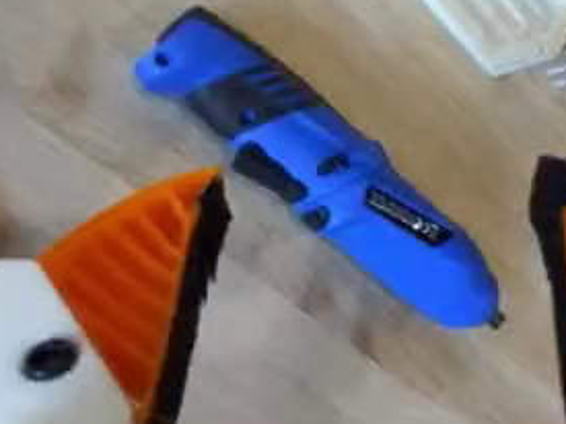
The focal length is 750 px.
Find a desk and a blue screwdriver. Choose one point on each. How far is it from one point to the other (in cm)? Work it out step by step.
Desk: pixel (3, 81), depth ≈ 31.7 cm
Blue screwdriver: pixel (313, 196), depth ≈ 34.3 cm
Offset in the image plane ≈ 13.8 cm
Depth offset = 34.3 − 31.7 = 2.6 cm
Distance = √(offset in the image plane² + depth offset²) = √(13.8² + 2.6²) = 14.0 cm
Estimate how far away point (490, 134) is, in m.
0.46
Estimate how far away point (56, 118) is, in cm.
32.6
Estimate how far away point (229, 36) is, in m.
0.33
